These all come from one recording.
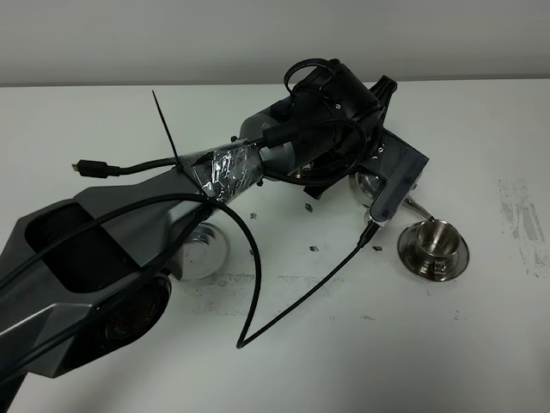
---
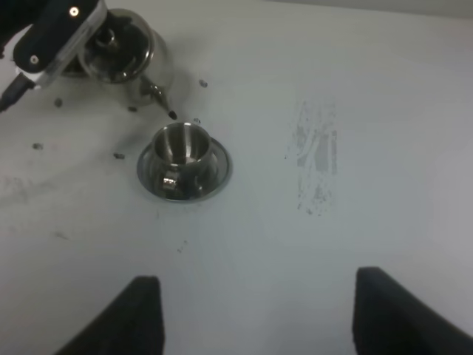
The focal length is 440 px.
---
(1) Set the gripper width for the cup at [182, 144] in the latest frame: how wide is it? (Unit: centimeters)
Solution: 5 centimetres
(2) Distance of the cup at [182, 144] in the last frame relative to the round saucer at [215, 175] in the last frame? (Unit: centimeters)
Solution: 5 centimetres
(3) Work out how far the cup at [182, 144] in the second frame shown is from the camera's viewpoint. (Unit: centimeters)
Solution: 46 centimetres
